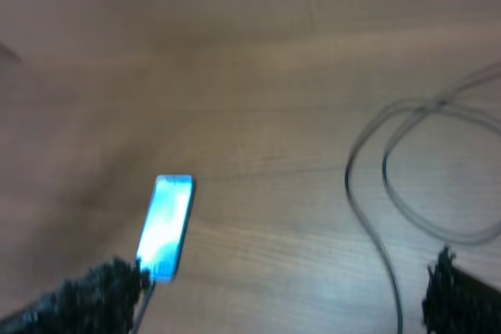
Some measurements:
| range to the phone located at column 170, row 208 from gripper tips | 43.2 cm |
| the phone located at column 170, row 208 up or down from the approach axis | down |
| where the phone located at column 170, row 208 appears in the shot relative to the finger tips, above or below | above |
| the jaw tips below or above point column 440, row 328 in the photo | above |
